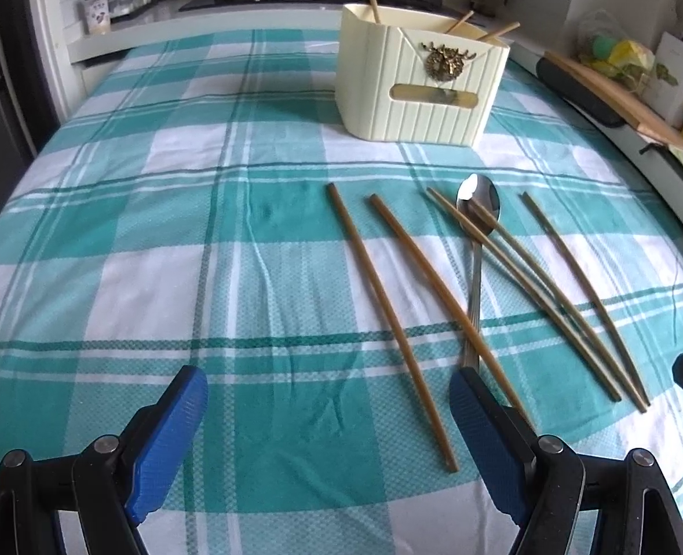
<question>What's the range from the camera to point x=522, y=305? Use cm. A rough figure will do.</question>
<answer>24 cm from the camera.</answer>
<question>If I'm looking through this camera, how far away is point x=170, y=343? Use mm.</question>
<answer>The camera is 193 mm from point x=170, y=343.</answer>
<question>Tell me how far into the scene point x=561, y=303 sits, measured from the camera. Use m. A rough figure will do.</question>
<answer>0.24 m from the camera.</answer>
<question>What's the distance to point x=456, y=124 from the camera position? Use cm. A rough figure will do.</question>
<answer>34 cm.</answer>
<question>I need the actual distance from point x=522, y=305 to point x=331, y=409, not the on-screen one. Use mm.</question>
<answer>Roughly 157 mm in a straight line.</answer>
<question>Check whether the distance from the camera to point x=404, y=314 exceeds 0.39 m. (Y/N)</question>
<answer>N</answer>
